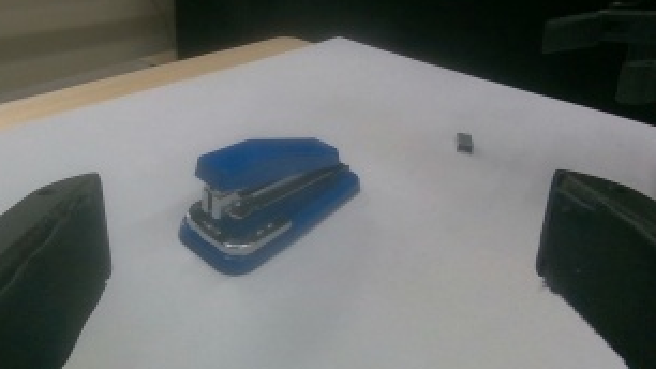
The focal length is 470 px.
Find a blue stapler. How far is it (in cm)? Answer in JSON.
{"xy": [277, 181], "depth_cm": 29.5}
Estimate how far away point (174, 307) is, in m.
0.241
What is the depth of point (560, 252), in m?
0.084
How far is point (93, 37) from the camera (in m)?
1.635
